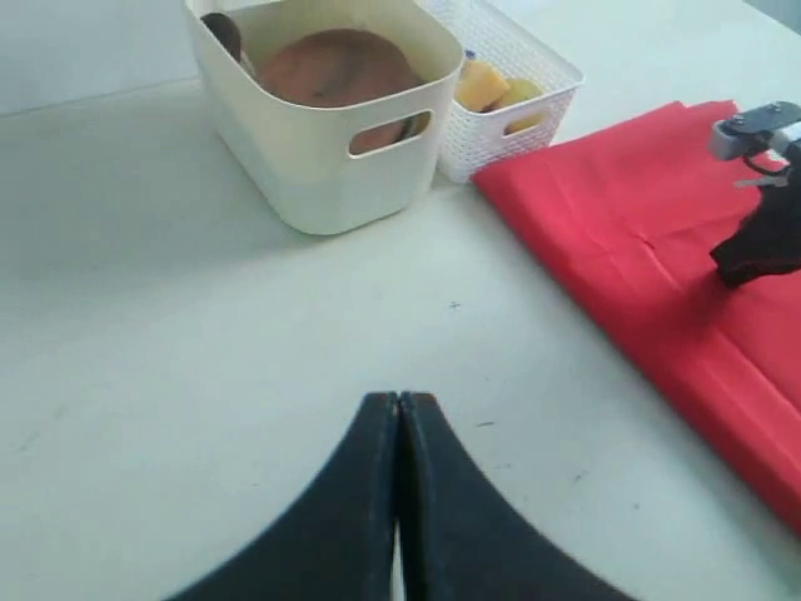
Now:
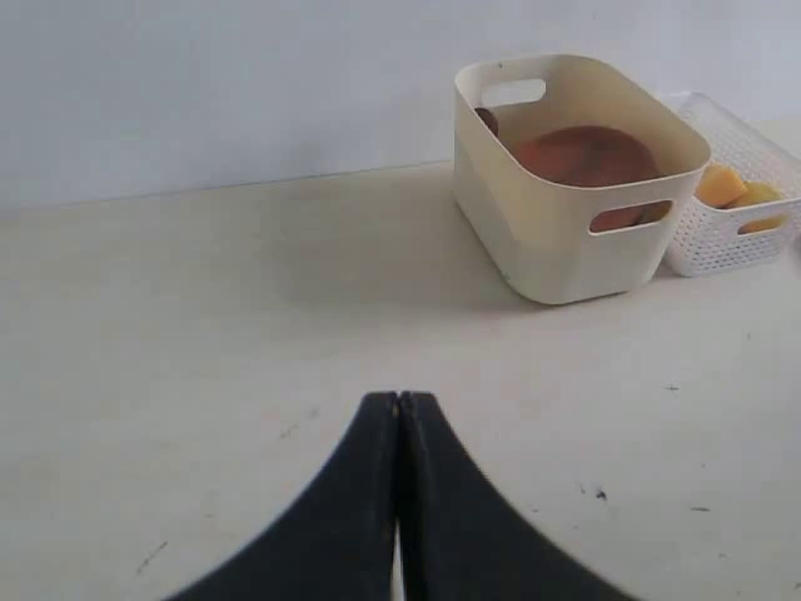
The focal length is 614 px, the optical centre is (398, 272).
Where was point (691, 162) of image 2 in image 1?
[444, 66]
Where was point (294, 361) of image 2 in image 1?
[27, 356]
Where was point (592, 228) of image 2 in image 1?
[352, 151]
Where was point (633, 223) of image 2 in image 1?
[395, 140]
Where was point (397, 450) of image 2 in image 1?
on the gripper
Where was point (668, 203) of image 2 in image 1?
[427, 114]
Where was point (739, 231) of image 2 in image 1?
[503, 132]
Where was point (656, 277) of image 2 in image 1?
[433, 188]
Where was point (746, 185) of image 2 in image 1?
[507, 83]
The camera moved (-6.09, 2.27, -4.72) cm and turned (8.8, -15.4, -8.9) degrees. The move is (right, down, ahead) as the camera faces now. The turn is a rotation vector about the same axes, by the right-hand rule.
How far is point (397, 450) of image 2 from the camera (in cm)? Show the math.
Match in image 1: it moves with the camera, so can't triangulate
Depth by eye ≈ 9.4 cm
